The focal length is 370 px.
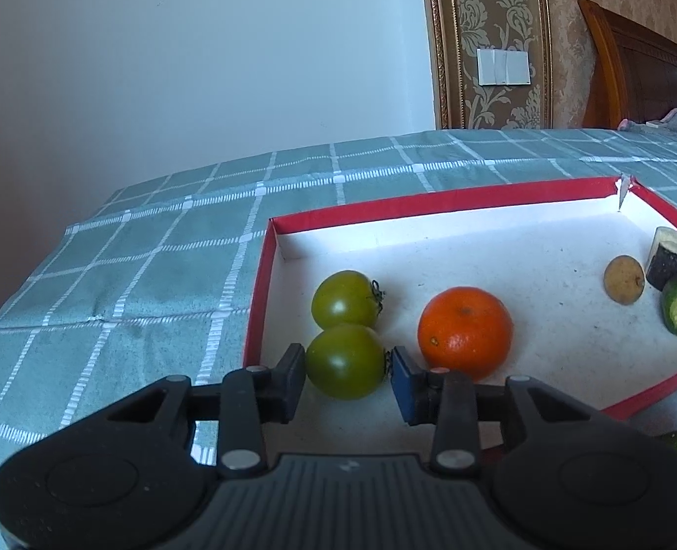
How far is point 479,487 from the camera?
2.09 inches

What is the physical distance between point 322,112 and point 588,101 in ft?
2.89

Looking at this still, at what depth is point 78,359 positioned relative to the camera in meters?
0.20

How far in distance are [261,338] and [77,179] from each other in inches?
28.91

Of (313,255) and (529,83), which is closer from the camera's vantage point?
(313,255)

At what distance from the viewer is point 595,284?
198 mm

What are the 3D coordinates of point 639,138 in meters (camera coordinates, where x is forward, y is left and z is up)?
(0.502, -0.592, 0.266)

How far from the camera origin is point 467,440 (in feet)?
0.22

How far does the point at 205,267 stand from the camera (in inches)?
11.13

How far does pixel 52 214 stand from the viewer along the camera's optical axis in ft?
2.08

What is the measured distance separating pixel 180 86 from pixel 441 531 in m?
0.78

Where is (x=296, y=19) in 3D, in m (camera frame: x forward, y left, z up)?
(0.614, 0.090, 0.520)

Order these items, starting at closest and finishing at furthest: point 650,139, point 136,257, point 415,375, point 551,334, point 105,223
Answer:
point 415,375, point 551,334, point 136,257, point 105,223, point 650,139

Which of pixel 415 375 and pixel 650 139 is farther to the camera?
pixel 650 139

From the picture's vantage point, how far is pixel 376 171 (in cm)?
40.9

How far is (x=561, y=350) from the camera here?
0.535ft

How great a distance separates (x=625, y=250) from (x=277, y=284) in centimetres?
26.2

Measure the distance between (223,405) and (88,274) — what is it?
0.32m

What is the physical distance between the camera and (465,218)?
0.855 feet

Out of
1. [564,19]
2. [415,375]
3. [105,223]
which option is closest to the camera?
[415,375]

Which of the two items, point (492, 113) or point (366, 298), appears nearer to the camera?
point (366, 298)

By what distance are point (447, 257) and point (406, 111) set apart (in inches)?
26.41

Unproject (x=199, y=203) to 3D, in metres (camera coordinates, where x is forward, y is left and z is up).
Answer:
(0.405, 0.165, 0.084)
